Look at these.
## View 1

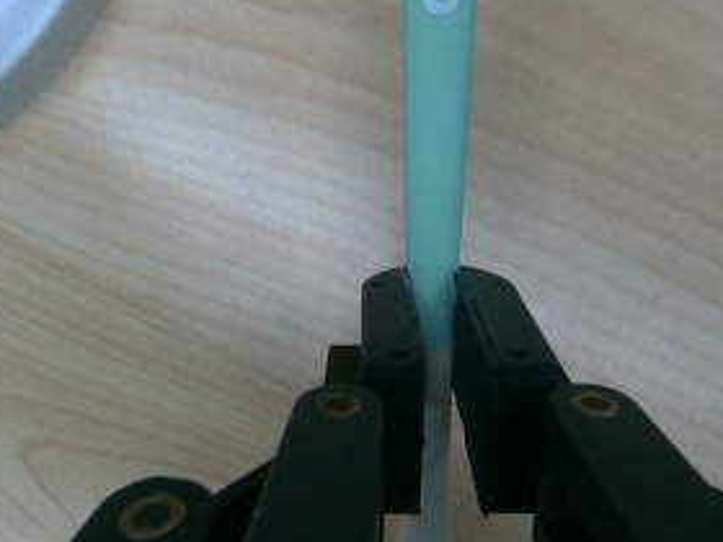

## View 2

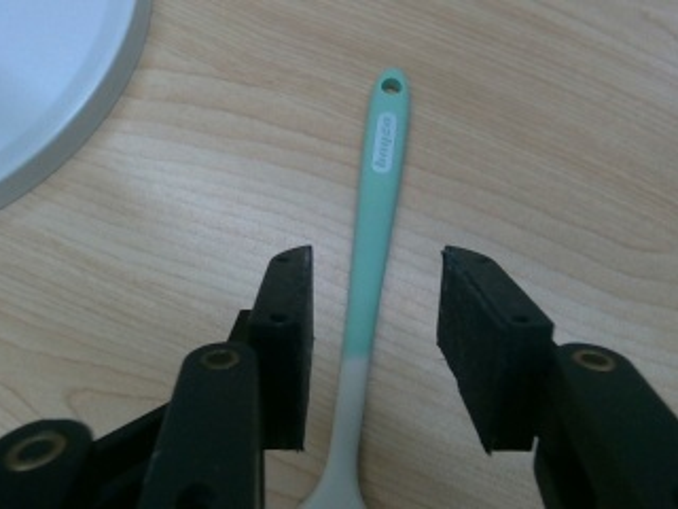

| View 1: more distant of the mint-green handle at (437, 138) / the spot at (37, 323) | The spot at (37, 323). |
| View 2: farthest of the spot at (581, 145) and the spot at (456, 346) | The spot at (581, 145). |
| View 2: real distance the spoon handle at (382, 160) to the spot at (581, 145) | 0.077 meters. |
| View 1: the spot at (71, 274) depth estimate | 0.144 meters. |
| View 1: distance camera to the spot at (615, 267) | 0.139 meters. |
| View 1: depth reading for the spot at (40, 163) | 0.149 meters. |
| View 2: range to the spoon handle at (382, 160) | 0.167 meters. |
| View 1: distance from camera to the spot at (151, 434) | 0.136 meters. |
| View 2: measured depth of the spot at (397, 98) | 0.172 meters. |
